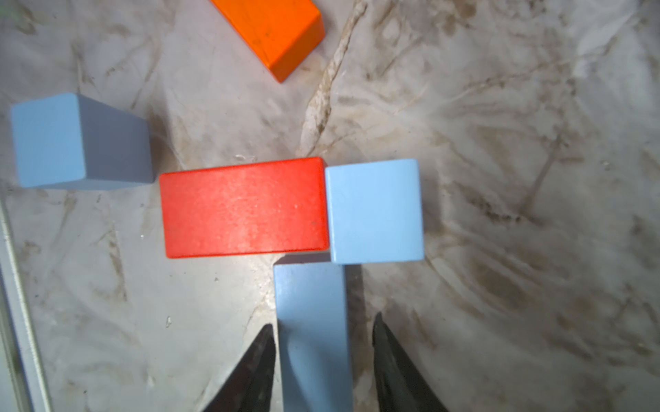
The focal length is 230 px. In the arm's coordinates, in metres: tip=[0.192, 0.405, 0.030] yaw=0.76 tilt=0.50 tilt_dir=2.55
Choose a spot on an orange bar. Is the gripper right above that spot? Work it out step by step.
Orange bar: pixel (280, 27)
Where the gripper would land: (326, 336)
Gap right in the image ≈ -0.018 m
Gap up in the image ≈ 0.116 m
Image right, in the arm's axes = (cos(yaw), sin(yaw)) = (cos(0.76), sin(0.76)) = (0.725, 0.689)
Image up, in the arm's axes = (-sin(yaw), cos(yaw)) = (-0.689, 0.725)
Move = gap right * image right + gap up * image up = -0.018 * (0.725, 0.689) + 0.116 * (-0.689, 0.725) = (-0.093, 0.072) m
New position = tip + move = (0.192, 0.405) + (-0.093, 0.072) = (0.099, 0.477) m
Length of the move = sqrt((-0.093)^2 + 0.072^2) = 0.118 m
Lined up (within 0.02 m)? 0.118 >= 0.02, so no
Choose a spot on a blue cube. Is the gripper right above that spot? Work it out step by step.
Blue cube: pixel (374, 193)
Where the gripper would land: (326, 336)
Gap right in the image ≈ 0.017 m
Gap up in the image ≈ 0.054 m
Image right, in the arm's axes = (cos(yaw), sin(yaw)) = (cos(0.76), sin(0.76)) = (0.725, 0.689)
Image up, in the arm's axes = (-sin(yaw), cos(yaw)) = (-0.689, 0.725)
Move = gap right * image right + gap up * image up = 0.017 * (0.725, 0.689) + 0.054 * (-0.689, 0.725) = (-0.025, 0.051) m
New position = tip + move = (0.192, 0.405) + (-0.025, 0.051) = (0.167, 0.456) m
Length of the move = sqrt((-0.025)^2 + 0.051^2) = 0.057 m
Lined up (within 0.02 m)? 0.057 >= 0.02, so no
